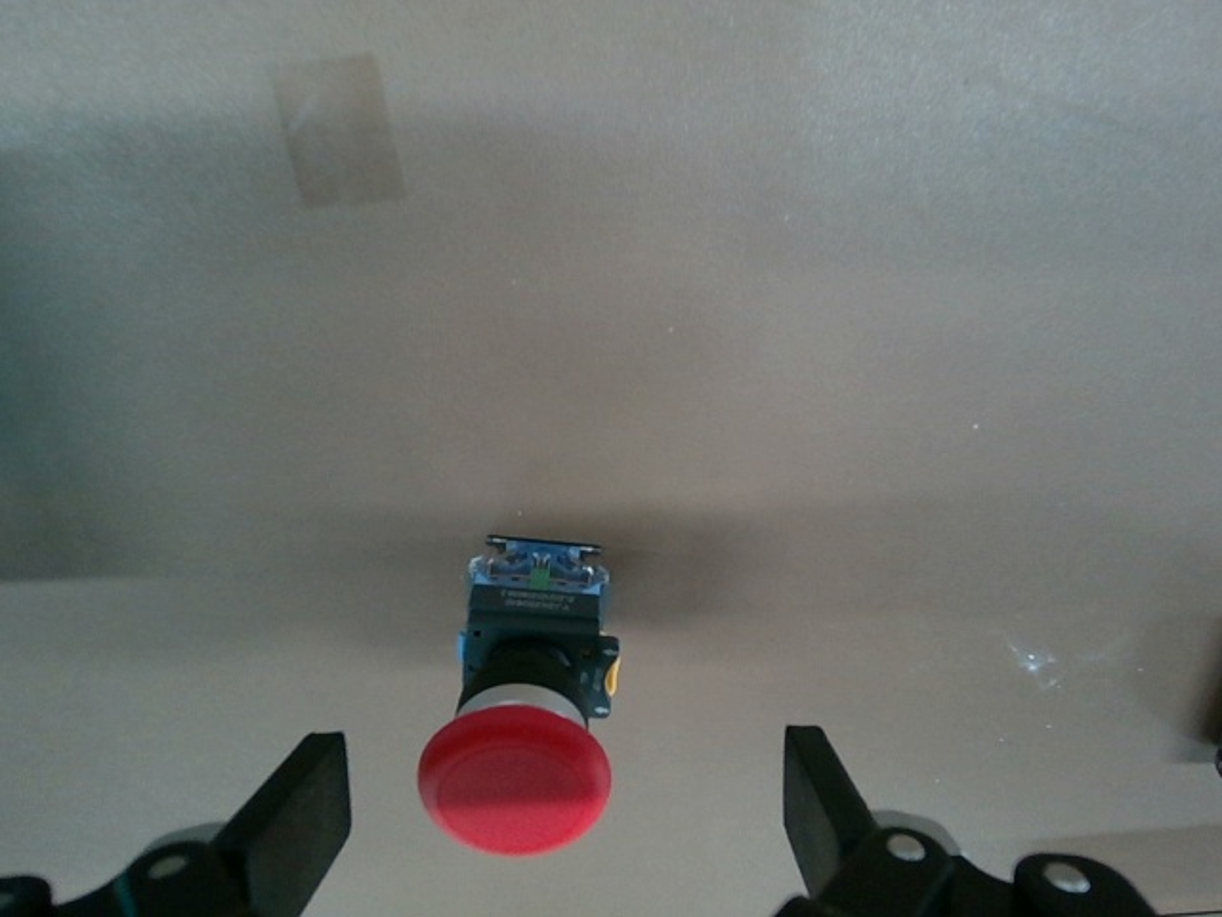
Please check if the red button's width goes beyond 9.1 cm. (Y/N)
N
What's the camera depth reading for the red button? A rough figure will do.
about 14 cm
